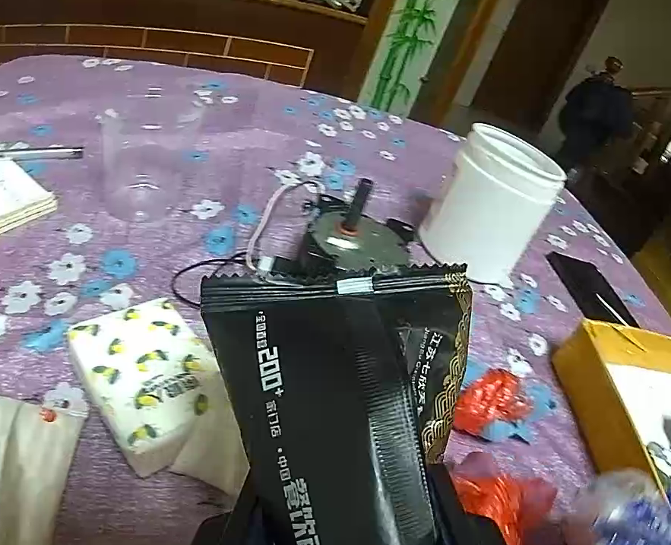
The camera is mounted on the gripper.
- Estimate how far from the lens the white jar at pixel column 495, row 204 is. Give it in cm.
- 33.0 cm
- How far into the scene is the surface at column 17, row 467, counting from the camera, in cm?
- 12.9 cm
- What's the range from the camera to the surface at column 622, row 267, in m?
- 0.525 m
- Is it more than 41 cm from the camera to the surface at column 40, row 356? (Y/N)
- N
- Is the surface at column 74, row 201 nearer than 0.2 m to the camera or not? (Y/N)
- N
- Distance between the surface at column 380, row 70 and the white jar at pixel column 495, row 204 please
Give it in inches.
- 43.6 in
